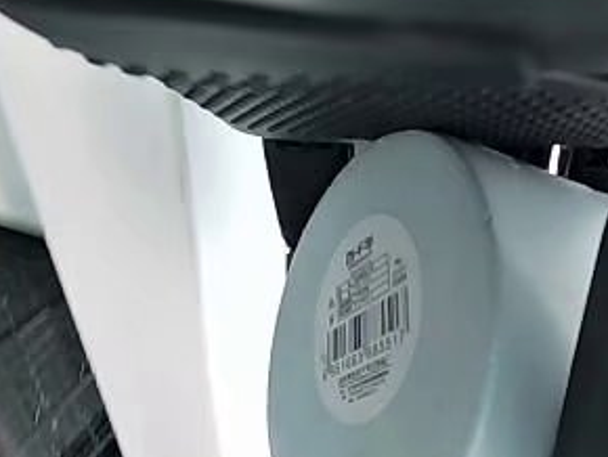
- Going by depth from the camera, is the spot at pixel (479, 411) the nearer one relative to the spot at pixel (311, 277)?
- Yep
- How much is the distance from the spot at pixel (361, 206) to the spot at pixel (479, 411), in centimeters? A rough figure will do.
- 4 centimeters
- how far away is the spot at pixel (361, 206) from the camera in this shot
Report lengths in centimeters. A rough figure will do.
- 10 centimeters
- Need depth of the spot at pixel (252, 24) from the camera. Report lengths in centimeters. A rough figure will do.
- 5 centimeters
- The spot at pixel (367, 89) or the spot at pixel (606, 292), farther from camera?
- The spot at pixel (367, 89)
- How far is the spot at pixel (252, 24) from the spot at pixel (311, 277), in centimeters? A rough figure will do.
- 6 centimeters
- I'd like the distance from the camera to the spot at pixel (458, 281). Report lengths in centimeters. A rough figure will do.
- 8 centimeters
